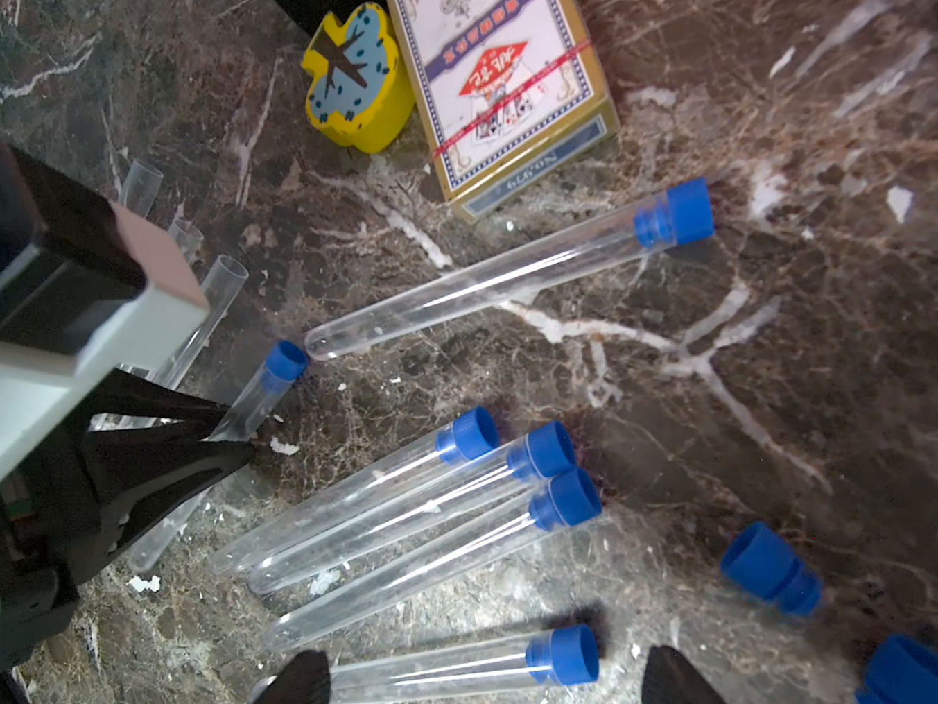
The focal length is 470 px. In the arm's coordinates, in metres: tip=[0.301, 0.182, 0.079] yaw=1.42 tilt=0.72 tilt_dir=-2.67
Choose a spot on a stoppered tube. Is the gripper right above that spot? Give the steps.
Stoppered tube: at (430, 677)
Where the gripper would land: (573, 592)
Offset right in the picture ≈ -0.056 m
Offset up in the picture ≈ -0.036 m
Picture right, in the arm's axes = (cos(yaw), sin(yaw)) = (cos(1.42), sin(1.42)) = (0.150, 0.989)
Picture up, in the arm's axes = (-sin(yaw), cos(yaw)) = (-0.989, 0.150)
Move = offset right × picture right + offset up × picture up = -0.056 × (0.150, 0.989) + (-0.036) × (-0.989, 0.150) = (0.027, -0.061) m
Target = tip + move = (0.301, 0.182) + (0.027, -0.061) = (0.328, 0.121) m
Length of the move = √(0.027² + (-0.061)²) = 0.067 m
Lined up (within 0.02 m)? 0.067 ≥ 0.02, so no
